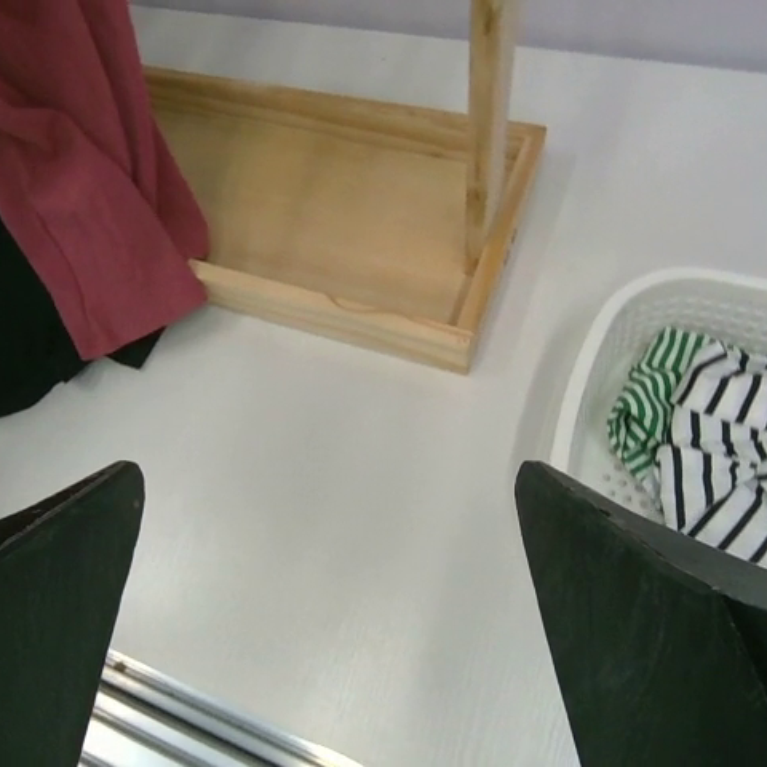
Give the lateral move that would center the gripper on the black-and-white striped cloth at [756, 462]. Spell it out.
right two hundred eighty-nine millimetres

Give the lateral move that would center the gripper on the white basket at [761, 315]. Spell it out.
right three hundred six millimetres

Would the hand remain short of the black-and-white striped cloth at [756, 462] following a 87 millimetres forward move along its axis? Return a boolean.
true

From the tips of the fingers, how far forward along the approach axis is the white basket at [761, 315]? Spell it out.
two hundred forty-six millimetres

